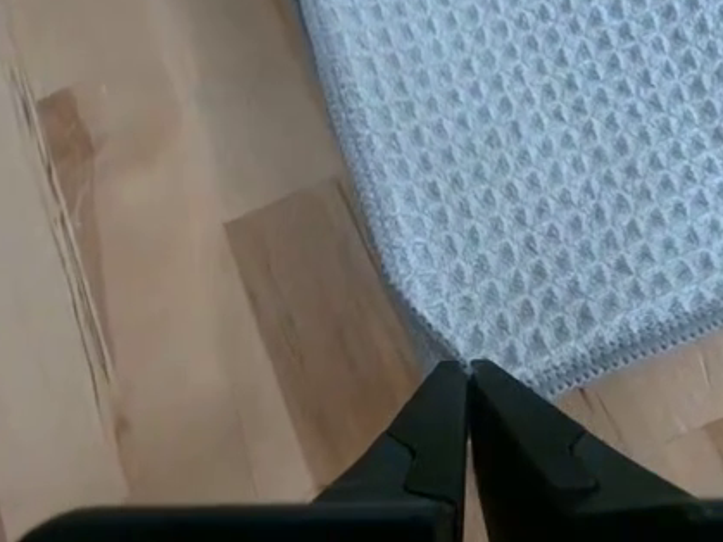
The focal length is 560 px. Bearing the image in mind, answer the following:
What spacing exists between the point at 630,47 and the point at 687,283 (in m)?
0.067

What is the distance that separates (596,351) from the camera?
0.443 ft

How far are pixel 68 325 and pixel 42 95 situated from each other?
0.075 metres

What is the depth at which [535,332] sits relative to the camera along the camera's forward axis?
0.453ft

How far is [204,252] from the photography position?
0.562 feet

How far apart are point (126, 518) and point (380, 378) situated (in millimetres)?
118

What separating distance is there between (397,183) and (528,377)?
6.1cm

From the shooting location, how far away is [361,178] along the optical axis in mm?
153

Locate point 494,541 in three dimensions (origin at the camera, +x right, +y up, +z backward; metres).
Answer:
(0.020, -0.040, -0.080)

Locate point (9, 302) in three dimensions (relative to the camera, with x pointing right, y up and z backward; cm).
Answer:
(-10.5, -1.0, -17.9)

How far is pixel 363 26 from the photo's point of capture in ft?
0.528

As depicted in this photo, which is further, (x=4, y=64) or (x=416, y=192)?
(x=4, y=64)

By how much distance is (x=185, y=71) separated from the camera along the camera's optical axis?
0.180 metres

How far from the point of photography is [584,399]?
0.456ft

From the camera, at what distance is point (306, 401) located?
0.155 m

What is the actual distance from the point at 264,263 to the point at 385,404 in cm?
5.3

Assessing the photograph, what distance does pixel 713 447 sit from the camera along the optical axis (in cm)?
13.0

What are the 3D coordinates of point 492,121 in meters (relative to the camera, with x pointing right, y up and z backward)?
(0.036, 0.040, -0.150)

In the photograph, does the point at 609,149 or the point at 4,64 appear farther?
the point at 4,64

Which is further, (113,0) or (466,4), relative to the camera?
(113,0)
